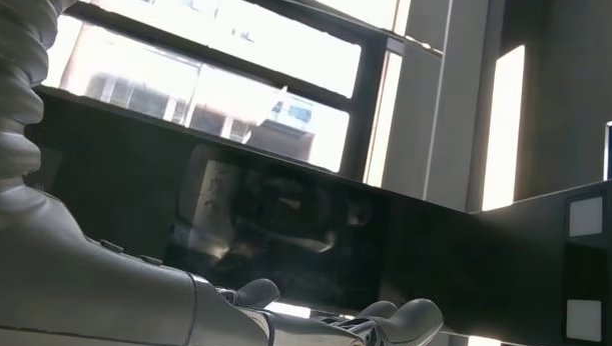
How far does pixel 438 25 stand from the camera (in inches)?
139.58

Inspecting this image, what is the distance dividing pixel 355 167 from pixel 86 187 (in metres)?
2.817

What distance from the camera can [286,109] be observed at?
121.83 inches

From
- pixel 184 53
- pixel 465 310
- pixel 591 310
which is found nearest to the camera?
pixel 591 310

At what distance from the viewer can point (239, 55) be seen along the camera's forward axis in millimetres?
3036

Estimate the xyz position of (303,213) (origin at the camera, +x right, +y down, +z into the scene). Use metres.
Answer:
(-0.002, 0.044, 0.466)

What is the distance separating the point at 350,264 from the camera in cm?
47.1

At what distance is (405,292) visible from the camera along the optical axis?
48.6 cm

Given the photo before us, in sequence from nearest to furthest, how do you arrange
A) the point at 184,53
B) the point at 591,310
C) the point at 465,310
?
the point at 591,310 → the point at 465,310 → the point at 184,53

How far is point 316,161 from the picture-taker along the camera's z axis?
3090 millimetres

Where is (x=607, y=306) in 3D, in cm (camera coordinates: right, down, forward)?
(25.8, 11.4, 34.9)

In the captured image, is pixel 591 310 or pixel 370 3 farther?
pixel 370 3

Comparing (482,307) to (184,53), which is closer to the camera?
(482,307)

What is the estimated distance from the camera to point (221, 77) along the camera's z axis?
2977mm

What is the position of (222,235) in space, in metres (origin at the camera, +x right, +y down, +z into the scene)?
(-0.083, 0.063, 0.432)

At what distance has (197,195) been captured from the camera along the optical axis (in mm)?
432

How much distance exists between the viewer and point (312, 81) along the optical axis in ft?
10.467

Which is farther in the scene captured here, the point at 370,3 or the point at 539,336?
the point at 370,3

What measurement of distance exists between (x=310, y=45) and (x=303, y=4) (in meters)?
0.318

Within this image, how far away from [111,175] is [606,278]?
17.86 inches

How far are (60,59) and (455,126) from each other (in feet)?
8.988

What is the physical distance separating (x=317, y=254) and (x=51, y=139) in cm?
27.4

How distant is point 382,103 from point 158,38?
1.634 meters
